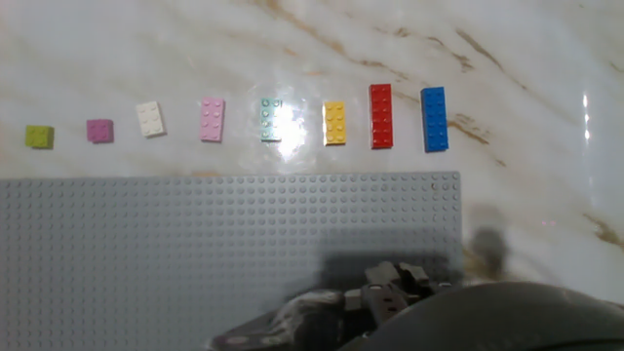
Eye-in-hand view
Determine the physical width of the blue brick at column 432, row 94. 1.8 centimeters
Before I go further, how long is the blue brick at column 432, row 94? 4.8 centimeters
